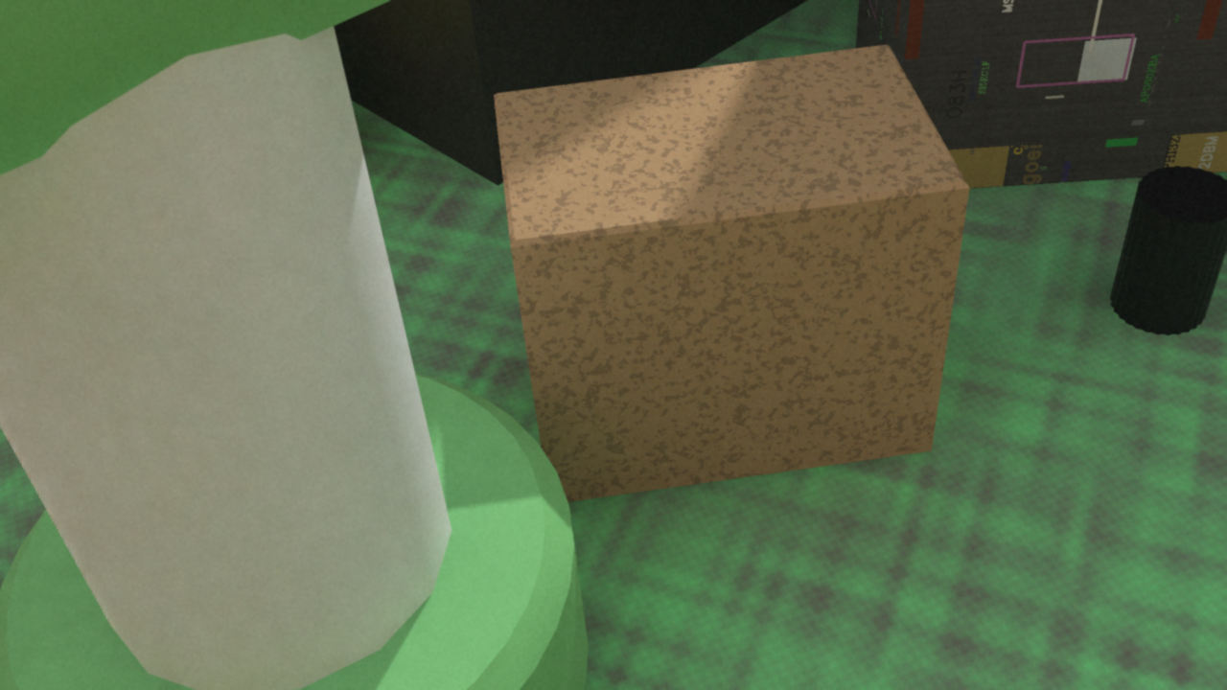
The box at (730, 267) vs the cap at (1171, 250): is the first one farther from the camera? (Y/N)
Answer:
N.
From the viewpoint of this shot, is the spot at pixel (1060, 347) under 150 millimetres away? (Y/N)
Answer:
N.
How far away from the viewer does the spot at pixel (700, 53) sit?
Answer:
Relative to the camera, the spot at pixel (700, 53) sits at a depth of 353 millimetres.
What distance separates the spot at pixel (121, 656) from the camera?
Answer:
The spot at pixel (121, 656) appears at a camera distance of 182 millimetres.
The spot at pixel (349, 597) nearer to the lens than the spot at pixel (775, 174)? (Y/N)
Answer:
Y.
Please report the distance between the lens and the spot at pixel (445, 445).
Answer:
In camera coordinates, the spot at pixel (445, 445) has a depth of 208 millimetres.
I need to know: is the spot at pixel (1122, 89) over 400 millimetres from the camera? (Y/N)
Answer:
N.
